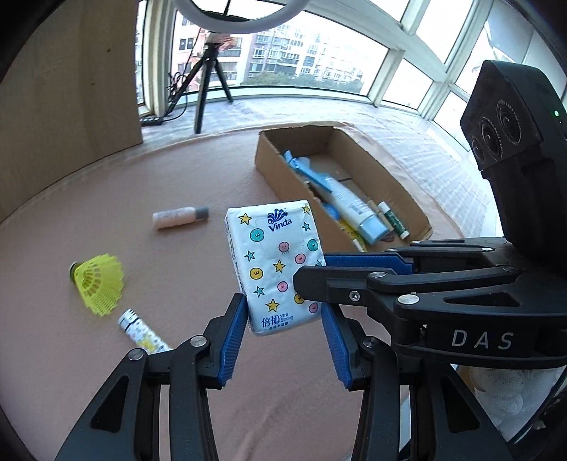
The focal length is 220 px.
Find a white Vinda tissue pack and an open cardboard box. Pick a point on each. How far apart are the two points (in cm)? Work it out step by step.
White Vinda tissue pack: at (273, 258), depth ~ 11.1 cm
Open cardboard box: at (279, 170), depth ~ 27.8 cm
Offset in the image plane ~ 10.4 cm
Depth offset = 27.8 - 11.1 = 16.7 cm
Distance = sqrt(offset in the image plane**2 + depth offset**2) = sqrt(10.4**2 + 16.7**2) = 19.7 cm
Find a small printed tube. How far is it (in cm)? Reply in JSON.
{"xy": [141, 331], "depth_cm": 16.5}
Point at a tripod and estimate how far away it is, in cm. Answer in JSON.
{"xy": [204, 87], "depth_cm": 32.5}
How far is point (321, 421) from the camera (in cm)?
16.4
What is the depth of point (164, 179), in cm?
28.4
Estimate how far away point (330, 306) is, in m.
0.098
